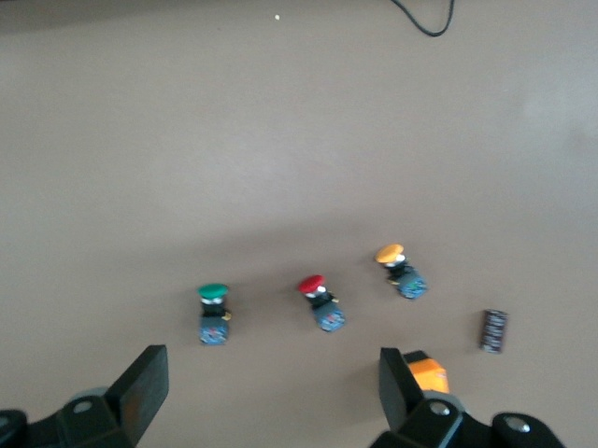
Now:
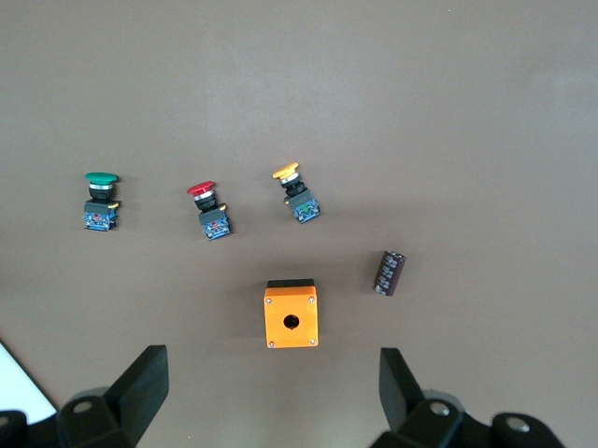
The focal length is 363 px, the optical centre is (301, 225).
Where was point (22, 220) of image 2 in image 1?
[131, 347]
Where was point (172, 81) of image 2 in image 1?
[269, 188]
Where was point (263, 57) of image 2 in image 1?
[350, 153]
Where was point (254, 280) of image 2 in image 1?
[371, 362]
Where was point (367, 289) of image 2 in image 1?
[476, 350]
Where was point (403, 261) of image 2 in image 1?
[508, 319]
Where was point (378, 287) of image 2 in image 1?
[487, 346]
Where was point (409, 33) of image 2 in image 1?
[475, 112]
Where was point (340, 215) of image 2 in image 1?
[441, 283]
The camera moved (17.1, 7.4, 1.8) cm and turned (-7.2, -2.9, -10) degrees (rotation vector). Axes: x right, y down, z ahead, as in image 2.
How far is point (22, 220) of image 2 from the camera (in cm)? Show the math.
Match in image 1: (131, 347)
Lens distortion: small
Corrected for the turn = (131, 347) rotated by (7.2, 2.9, 10) degrees = (144, 268)
Parallax in x = 144 − 22 = 122 px
Pixels from centre = 144 − 301 = -157 px
Depth = (focal length × move right − pixels from centre × move ahead) / parallax = (363 × 17.1 − (-157) × 1.8) / 122 = (6207.3 − (-282.6)) / 122 = 6489.9 / 122 = 53.2 cm
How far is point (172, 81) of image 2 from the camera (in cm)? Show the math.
Match in image 1: (269, 188)
Lens distortion: small
Corrected for the turn = (269, 188) rotated by (7.2, 2.9, 10) degrees = (298, 138)
Parallax in x = 298 − 172 = 126 px
Pixels from centre = 298 − 301 = -3 px
Depth = (focal length × move right − pixels from centre × move ahead) / parallax = (363 × 17.1 − (-3) × 1.8) / 126 = (6207.3 − (-5.4)) / 126 = 6212.7 / 126 = 49.3 cm
